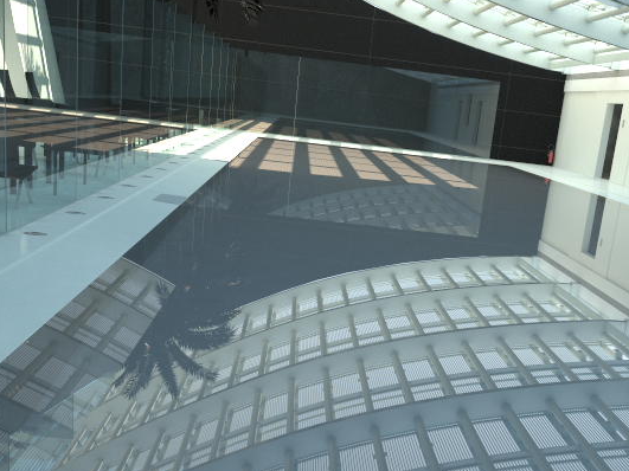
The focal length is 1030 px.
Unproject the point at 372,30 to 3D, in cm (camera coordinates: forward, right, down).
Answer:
(3944, 211, -705)

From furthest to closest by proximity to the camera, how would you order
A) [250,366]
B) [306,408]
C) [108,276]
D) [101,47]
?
1. [101,47]
2. [108,276]
3. [250,366]
4. [306,408]

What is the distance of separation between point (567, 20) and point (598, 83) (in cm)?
872

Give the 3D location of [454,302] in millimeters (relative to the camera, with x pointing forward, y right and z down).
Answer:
(8308, 1111, 520)

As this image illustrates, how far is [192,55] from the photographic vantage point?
23475 millimetres

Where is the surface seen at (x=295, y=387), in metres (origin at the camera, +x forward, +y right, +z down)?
(5.26, -0.10, 0.76)

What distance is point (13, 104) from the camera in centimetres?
920

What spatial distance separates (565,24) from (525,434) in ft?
77.0

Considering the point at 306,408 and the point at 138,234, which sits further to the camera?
the point at 138,234

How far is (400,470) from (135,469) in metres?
1.07

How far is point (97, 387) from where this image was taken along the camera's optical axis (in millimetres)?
4918

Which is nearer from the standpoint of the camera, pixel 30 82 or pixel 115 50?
pixel 30 82

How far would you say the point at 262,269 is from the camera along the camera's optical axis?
894 cm

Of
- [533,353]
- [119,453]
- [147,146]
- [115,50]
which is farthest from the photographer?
[147,146]

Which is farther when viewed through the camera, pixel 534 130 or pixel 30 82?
pixel 534 130

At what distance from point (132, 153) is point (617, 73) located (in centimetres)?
2137

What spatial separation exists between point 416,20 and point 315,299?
32227 mm

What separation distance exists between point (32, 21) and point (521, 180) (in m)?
20.1

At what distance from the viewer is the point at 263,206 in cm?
1409

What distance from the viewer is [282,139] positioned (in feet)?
122

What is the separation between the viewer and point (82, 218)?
10.6m

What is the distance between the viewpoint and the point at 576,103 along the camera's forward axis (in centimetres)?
3789

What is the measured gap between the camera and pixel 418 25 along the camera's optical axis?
38866mm
